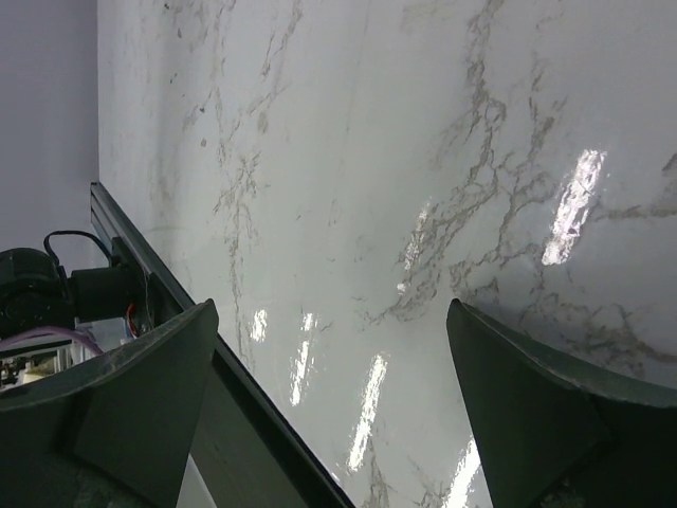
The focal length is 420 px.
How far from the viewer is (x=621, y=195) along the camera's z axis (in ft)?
0.358

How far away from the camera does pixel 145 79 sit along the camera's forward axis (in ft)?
1.408

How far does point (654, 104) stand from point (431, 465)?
5.74 inches

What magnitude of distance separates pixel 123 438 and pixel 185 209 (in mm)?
305

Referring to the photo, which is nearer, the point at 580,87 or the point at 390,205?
the point at 580,87

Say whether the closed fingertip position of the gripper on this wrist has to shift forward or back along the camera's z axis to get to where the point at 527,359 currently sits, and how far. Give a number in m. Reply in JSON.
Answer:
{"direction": "back", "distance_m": 0.057}

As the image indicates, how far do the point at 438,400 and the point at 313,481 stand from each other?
11.9cm

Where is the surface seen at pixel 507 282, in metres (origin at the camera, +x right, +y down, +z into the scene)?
(0.056, 0.009, 0.136)

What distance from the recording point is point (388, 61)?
16.9 cm

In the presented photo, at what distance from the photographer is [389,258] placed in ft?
0.581

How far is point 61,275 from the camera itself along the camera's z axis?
0.458m

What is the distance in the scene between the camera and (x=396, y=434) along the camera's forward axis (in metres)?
0.183

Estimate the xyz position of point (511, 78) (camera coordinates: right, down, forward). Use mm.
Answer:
(55, -56, 130)

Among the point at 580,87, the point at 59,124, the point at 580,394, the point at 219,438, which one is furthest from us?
the point at 59,124

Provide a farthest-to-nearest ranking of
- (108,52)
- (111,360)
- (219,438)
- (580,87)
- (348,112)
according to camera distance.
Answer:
(108,52), (219,438), (348,112), (580,87), (111,360)

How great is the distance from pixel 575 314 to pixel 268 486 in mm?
240

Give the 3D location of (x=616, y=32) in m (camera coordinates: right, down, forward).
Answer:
(0.073, -0.058, 0.107)

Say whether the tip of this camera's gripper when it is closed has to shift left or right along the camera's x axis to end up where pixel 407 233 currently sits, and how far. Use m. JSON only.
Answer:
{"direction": "right", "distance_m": 0.031}

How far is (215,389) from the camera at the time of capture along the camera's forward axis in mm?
340

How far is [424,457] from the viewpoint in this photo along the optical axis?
17.0 centimetres

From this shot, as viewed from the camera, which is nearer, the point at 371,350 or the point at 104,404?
the point at 104,404

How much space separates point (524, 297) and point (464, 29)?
0.306ft

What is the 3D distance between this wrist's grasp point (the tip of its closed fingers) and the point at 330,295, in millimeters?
62

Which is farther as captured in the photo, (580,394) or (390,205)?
(390,205)

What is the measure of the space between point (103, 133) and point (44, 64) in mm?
137

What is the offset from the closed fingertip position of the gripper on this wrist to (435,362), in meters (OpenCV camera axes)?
(0.041, 0.021, 0.013)

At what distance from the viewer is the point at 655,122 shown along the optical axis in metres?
0.102
